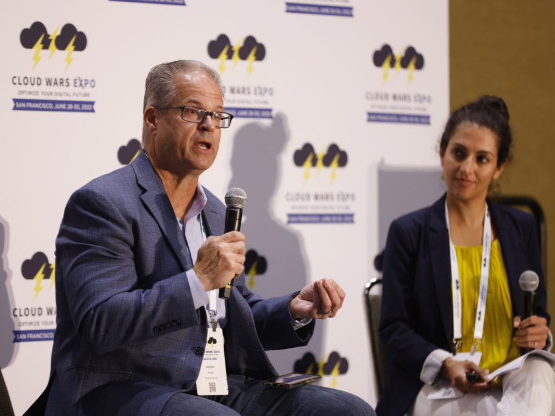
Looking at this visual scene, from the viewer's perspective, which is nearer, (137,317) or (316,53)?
(137,317)

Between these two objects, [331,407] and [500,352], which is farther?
[500,352]

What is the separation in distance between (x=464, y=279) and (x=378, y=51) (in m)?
2.65

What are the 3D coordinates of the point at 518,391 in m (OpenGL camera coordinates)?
(0.94, -0.72, -5.54)

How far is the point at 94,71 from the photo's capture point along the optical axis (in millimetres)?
7405

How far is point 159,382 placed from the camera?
456 centimetres

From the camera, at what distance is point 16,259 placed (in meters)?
7.02

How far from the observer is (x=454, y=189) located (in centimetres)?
660

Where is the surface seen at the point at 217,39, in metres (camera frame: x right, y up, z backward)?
(-0.33, 0.94, -7.90)

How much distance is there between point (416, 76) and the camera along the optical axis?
29.1 feet

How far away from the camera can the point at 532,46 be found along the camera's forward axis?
35.7ft

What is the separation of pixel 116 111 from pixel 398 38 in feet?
7.02

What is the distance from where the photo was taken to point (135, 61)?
7524mm

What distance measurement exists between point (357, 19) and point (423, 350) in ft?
10.4

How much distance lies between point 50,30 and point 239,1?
1.25 m

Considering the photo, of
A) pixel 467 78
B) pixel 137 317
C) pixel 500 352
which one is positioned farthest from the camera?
pixel 467 78

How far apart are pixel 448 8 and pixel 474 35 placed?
124 cm

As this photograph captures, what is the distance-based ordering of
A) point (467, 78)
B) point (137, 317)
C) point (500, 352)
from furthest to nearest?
point (467, 78) > point (500, 352) > point (137, 317)

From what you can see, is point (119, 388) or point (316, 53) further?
point (316, 53)

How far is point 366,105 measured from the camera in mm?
8583

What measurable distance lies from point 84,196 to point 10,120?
2644 millimetres

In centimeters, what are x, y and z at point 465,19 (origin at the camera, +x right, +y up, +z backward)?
(141, 141, -1057)

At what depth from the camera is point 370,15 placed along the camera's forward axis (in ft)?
28.3
